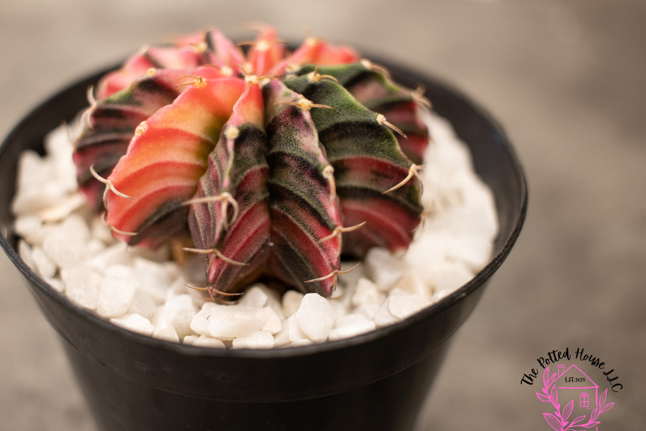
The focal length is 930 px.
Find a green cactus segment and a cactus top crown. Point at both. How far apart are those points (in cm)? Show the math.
Green cactus segment: at (299, 196), depth ≈ 14.1 cm
Cactus top crown: at (254, 155), depth ≈ 14.1 cm
Offset in the image plane ≈ 0.9 cm
Depth offset = 14.1 − 14.1 = 0.0 cm
Straight-line distance = √(offset in the image plane² + depth offset²) = √(0.9² + 0.0²) = 0.9 cm
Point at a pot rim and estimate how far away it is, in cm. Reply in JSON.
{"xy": [267, 352], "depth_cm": 12.8}
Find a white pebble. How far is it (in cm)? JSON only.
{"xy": [236, 321], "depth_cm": 14.2}
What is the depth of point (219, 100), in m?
0.145
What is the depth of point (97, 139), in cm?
15.4
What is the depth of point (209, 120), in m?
0.145
